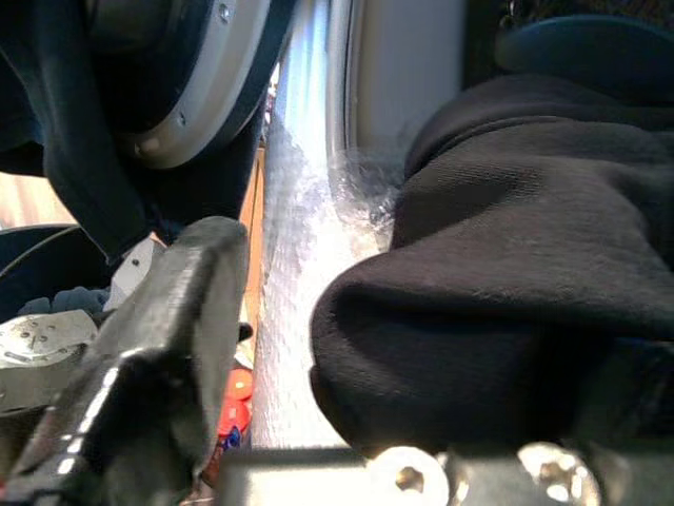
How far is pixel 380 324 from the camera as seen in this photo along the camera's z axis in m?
0.074

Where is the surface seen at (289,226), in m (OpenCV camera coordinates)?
(-0.028, -0.014, 0.250)

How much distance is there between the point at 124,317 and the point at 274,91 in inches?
9.53

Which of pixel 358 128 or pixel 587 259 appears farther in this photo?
pixel 358 128

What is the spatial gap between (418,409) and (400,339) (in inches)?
0.45

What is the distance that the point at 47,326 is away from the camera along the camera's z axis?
0.291m

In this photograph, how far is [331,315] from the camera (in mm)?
80

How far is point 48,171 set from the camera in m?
0.281

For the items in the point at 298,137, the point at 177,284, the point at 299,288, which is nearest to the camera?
the point at 177,284

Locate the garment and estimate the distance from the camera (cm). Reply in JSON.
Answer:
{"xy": [506, 273], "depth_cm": 6.7}

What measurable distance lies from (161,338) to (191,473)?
0.94 inches

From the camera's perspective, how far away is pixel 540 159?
0.089 metres

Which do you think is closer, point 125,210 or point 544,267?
point 544,267

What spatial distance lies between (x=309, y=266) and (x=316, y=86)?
124mm

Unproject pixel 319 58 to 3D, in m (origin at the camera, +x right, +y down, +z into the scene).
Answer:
(-0.011, -0.116, 0.259)

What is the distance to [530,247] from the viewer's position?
0.236 ft

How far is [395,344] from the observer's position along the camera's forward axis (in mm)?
72

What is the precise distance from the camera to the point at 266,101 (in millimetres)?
282
